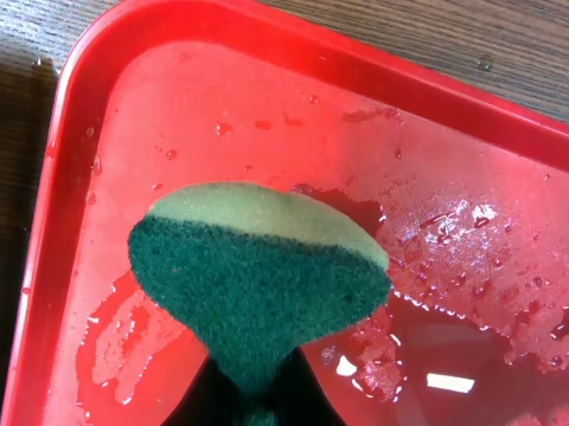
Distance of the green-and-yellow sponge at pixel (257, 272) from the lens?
7.4 centimetres
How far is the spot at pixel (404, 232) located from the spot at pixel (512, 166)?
5.8 centimetres
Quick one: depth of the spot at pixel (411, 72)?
14.9 centimetres
